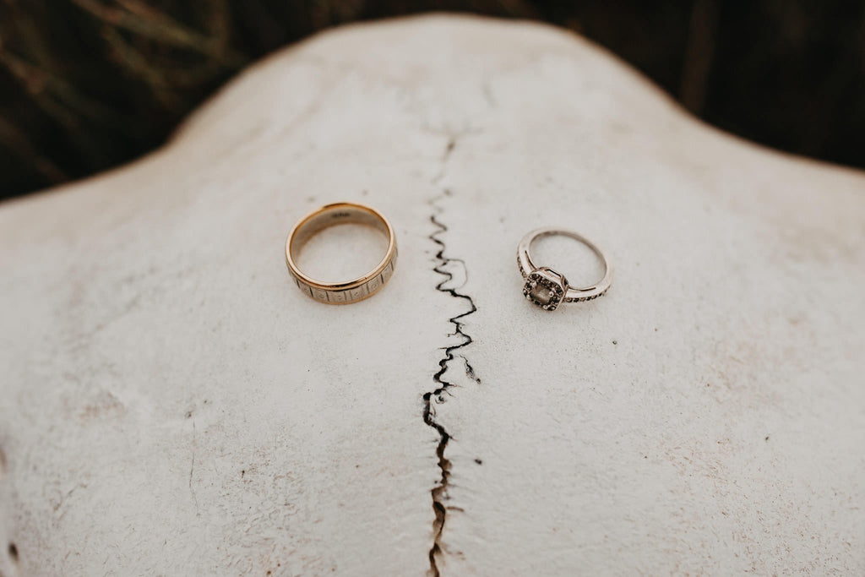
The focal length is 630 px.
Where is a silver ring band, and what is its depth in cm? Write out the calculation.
Pixel: (553, 280)
Opposite edges: (516, 261), (607, 289)
Apparent span = sqrt((607 - 516)^2 + (289 - 261)^2) = 95 px
True span: about 1.9 cm
Depth = focal length * true span / apparent span = 630 * 1.9 / 95 = 12.6 cm
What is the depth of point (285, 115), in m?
0.17
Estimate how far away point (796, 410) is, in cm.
12.6
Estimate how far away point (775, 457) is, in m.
0.12
